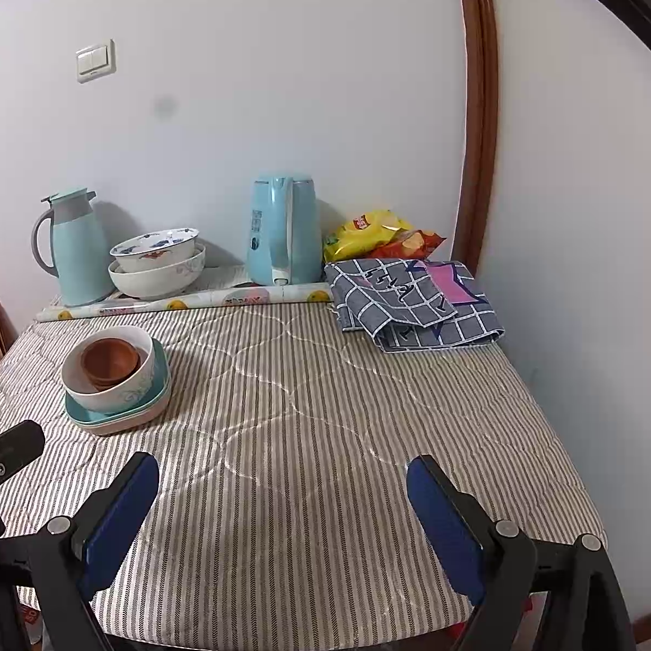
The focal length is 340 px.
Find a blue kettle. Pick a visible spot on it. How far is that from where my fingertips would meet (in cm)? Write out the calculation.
Where the fingertips would meet: pixel (286, 457), depth ≈ 12.9 cm
Blue kettle: pixel (282, 228), depth ≈ 48.6 cm
Forward = object depth - fingertip depth = 48.6 - 12.9 = 35.7 cm
Right of the fingertips ≈ -0.2 cm
Down from the fingertips ≈ -24.6 cm
Distance = √(forward² + right² + down²) = √(35.7² + (-0.2)² + (-24.6)²) = 43.4 cm
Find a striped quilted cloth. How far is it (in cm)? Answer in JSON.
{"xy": [331, 431], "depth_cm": 36.3}
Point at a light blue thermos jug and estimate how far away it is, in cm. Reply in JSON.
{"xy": [75, 250], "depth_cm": 54.2}
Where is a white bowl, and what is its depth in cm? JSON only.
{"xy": [116, 399], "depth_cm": 32.7}
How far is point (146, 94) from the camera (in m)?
0.474
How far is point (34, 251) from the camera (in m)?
0.499
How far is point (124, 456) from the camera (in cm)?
33.6
